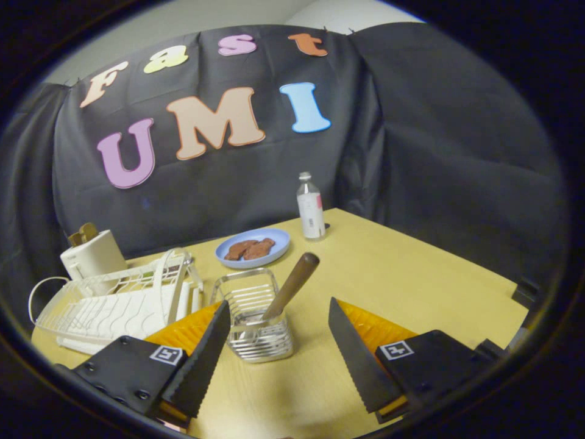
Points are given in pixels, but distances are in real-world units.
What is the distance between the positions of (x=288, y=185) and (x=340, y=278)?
20.35 inches

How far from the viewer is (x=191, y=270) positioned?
1.114 feet

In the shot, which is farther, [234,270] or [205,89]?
[205,89]

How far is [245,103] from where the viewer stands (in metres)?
0.650

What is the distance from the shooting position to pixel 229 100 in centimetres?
62.7

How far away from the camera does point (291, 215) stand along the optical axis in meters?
0.784

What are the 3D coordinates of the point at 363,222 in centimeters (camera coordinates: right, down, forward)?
(22.8, 1.1, 61.4)

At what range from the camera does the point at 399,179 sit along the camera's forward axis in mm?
799

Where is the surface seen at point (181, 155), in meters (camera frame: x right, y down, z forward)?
(-0.407, -0.282, 0.628)

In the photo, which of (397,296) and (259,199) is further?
(259,199)

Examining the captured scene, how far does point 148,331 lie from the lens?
0.197 metres

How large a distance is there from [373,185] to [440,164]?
32.3 centimetres

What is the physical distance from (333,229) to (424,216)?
0.477m

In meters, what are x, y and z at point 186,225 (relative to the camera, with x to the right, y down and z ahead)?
(-0.410, 0.022, 0.695)

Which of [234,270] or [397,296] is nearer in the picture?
[397,296]

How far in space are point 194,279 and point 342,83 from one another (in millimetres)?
1021

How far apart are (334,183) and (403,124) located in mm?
469

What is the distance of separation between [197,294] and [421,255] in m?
0.467

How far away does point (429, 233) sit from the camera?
2.359ft

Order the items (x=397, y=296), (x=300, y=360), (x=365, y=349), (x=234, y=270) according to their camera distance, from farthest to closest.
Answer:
(x=234, y=270)
(x=397, y=296)
(x=300, y=360)
(x=365, y=349)

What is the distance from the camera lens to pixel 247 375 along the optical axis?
0.150 metres

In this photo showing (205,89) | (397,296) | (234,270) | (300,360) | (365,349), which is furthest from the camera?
(205,89)

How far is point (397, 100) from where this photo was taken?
2.134 ft
